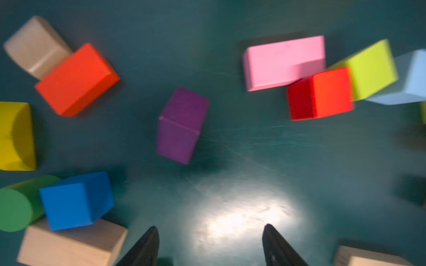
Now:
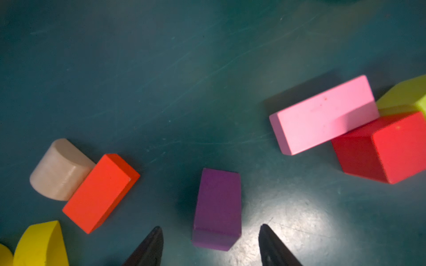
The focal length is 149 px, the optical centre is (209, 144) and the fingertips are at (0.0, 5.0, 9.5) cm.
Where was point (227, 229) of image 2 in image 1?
[189, 126]
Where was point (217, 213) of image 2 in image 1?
[183, 114]
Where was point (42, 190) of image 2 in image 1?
[17, 59]
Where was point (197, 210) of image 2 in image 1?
[167, 108]
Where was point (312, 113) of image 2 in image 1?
[276, 55]
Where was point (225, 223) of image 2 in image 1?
[189, 121]
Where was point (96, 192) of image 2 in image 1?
[73, 76]
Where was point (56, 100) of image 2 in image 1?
out of view
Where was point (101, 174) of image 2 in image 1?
[81, 60]
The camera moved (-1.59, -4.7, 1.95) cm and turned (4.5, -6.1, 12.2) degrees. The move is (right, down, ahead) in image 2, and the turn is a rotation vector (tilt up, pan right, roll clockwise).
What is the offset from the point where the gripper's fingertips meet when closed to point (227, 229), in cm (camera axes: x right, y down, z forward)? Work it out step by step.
Same point in image 1: (189, 126)
Lens distortion: small, but non-square pixels can throw off triangulation
Depth by eye ≈ 8.9 cm
Right of the camera ≈ 1.0 cm
Down from the camera ≈ 4.7 cm
From the fingertips = (right, down, depth) - fingertips = (1.0, 4.7, 8.9) - (0.0, 5.0, 9.5) = (1.0, -0.3, -0.6) cm
Between the fingers? yes
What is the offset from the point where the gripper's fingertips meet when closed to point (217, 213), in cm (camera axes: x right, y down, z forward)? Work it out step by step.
Same point in image 1: (183, 114)
Lens distortion: small
Without the rotation = (183, 114) rotated by (-4.5, 6.1, -12.2) degrees = (195, 131)
Disparity in y = 131 - 213 = -82 px
Pixels from centre = 131 - 144 = -13 px
Depth = (focal length * move down - pixels from centre * move ahead) / disparity = (149 * (-4.7) - (-13) * 1.95) / (-82) = (-700.3 - (-25.35)) / (-82) = -674.95 / (-82) = 8.2 cm
Right of the camera ≈ 0.4 cm
Down from the camera ≈ 3.6 cm
From the fingertips = (right, down, depth) - fingertips = (0.4, 3.6, 8.2) - (0.0, 5.0, 9.5) = (0.4, -1.4, -1.3) cm
Between the fingers? no
